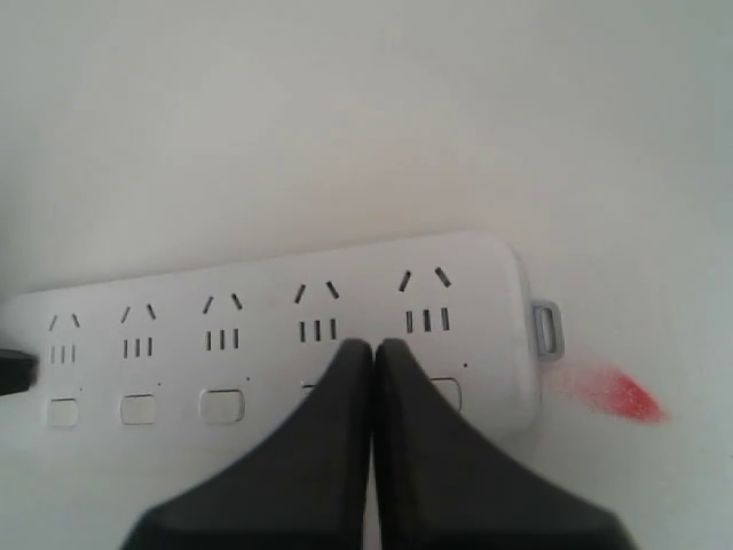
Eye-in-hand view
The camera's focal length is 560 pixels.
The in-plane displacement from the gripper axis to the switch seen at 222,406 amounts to 2.2 in left and 2.3 in down.
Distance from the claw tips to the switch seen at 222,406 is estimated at 4.5 in.
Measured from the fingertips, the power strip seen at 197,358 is 5.0 in away.
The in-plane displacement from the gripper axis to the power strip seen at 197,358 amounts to 2.7 in left and 1.8 in down.
